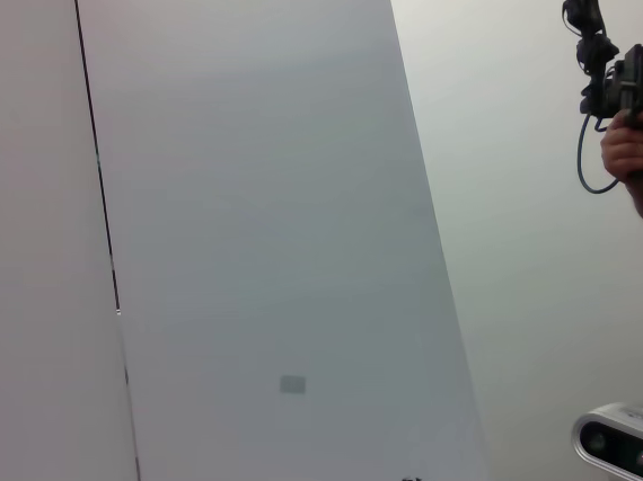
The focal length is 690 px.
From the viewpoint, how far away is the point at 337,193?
2.785ft

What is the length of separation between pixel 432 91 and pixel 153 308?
1406mm

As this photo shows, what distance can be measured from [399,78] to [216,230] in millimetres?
299

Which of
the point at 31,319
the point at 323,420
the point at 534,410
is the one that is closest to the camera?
the point at 31,319

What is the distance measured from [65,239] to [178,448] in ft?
0.923

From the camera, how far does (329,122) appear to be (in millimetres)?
866

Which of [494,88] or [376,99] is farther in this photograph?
[494,88]

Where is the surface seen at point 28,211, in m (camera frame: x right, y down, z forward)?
(-0.311, -0.031, 0.727)

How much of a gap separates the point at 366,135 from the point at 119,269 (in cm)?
35.4

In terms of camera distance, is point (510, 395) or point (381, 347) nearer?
point (381, 347)

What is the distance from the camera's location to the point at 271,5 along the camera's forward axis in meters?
0.901

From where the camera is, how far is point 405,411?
0.796 m

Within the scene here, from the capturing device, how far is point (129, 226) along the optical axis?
2.871 ft

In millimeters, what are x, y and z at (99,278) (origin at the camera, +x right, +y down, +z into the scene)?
(-271, 47, 837)

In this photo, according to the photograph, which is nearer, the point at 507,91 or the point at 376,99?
the point at 376,99

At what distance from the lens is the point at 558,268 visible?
1.946 m

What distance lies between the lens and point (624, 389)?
1887mm

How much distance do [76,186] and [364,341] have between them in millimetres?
397

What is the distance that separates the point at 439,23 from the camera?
2.057m

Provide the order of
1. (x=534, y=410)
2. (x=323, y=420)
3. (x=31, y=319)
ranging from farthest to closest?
(x=534, y=410) > (x=323, y=420) > (x=31, y=319)

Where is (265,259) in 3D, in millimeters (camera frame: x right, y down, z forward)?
(-69, 24, 846)

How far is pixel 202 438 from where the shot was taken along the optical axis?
32.19 inches
